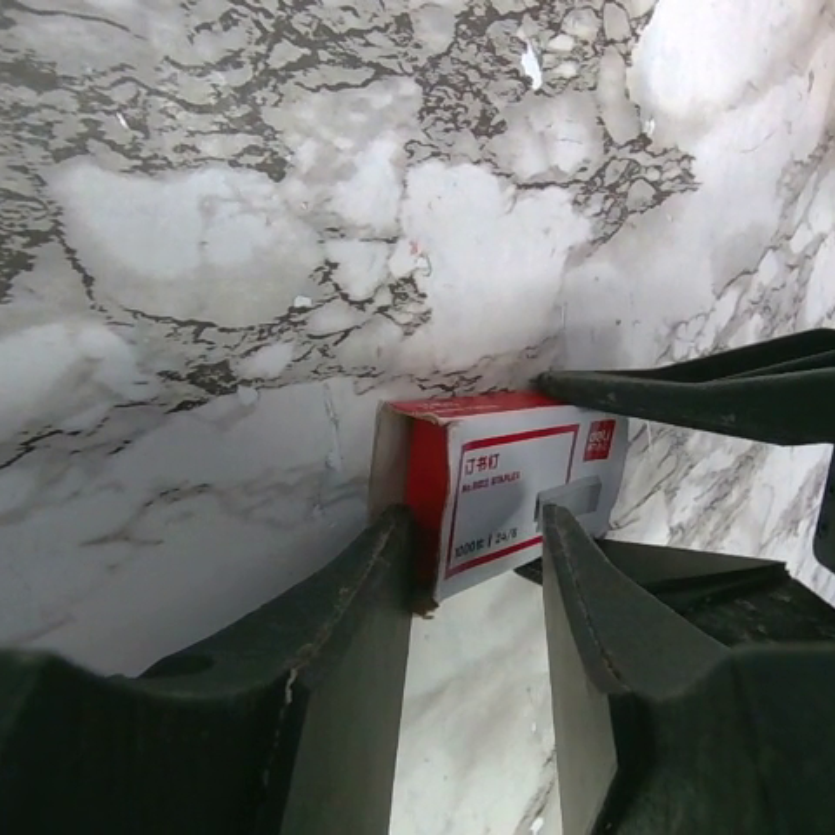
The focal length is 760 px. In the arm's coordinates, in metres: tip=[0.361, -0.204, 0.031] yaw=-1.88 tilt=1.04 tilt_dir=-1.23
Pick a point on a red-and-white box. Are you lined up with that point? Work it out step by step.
Red-and-white box: pixel (484, 456)
Going straight down, the gripper lands at: (470, 519)
Error right in the picture ≈ 0.004 m
Error up in the picture ≈ 0.013 m
Picture right, in the arm's axes = (cos(yaw), sin(yaw)) = (cos(-1.88), sin(-1.88)) = (-0.304, -0.953)
Picture up, in the arm's axes = (-sin(yaw), cos(yaw)) = (0.953, -0.304)
Move = error right × picture right + error up × picture up = 0.004 × (-0.304, -0.953) + 0.013 × (0.953, -0.304) = (0.011, -0.008) m
Target = tip + move = (0.361, -0.204) + (0.011, -0.008) = (0.372, -0.212) m
Distance to move = √(0.011² + (-0.008)²) = 0.014 m
Lined up (within 0.02 m)? 0.014 < 0.02, so yes
